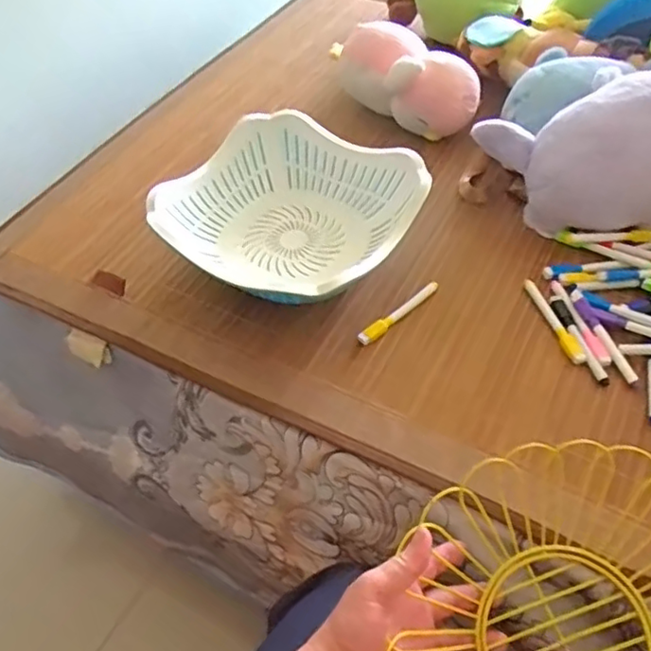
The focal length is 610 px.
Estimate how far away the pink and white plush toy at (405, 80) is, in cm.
85.2
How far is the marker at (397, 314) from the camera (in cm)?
65.4
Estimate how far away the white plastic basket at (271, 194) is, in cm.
69.1
